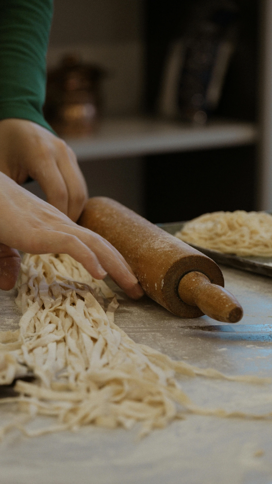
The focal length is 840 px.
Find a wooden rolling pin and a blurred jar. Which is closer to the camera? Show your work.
Wooden rolling pin: pixel (164, 262), depth ≈ 87.2 cm
Blurred jar: pixel (73, 97), depth ≈ 187.4 cm
Compare the depths: 87.2 < 187.4
Closer: wooden rolling pin
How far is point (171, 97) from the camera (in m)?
2.145
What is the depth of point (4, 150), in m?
1.079
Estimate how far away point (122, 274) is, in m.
0.893
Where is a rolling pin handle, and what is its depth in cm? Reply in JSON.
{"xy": [209, 297], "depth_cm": 81.8}
